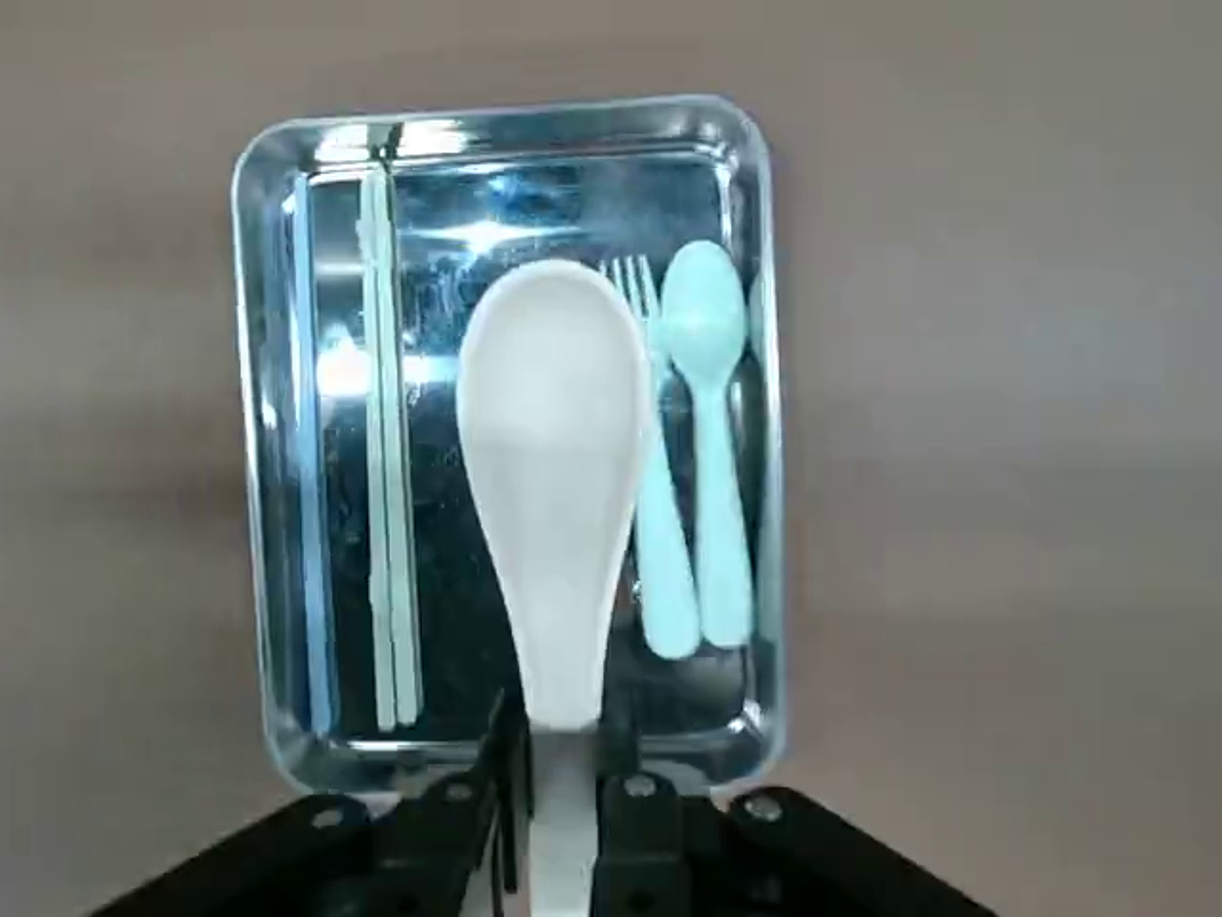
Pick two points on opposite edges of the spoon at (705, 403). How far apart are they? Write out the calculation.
Real size ≈ 15.5 cm
Endpoints: (702, 241), (711, 642)
Size in pixels = sqrt((711 - 702)^2 + (642 - 241)^2) = 401 px
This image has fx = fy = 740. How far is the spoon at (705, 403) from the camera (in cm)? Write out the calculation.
Distance = focal length * real size / size in pixels = 740 * 15.5 / 401 = 28.6 cm
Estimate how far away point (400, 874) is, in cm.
8.3
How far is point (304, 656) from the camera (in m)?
0.298
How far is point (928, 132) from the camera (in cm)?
28.6
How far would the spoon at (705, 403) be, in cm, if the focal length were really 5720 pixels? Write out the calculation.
Distance = focal length * real size / size in pixels = 5720 * 15.5 / 401 = 221.1 cm
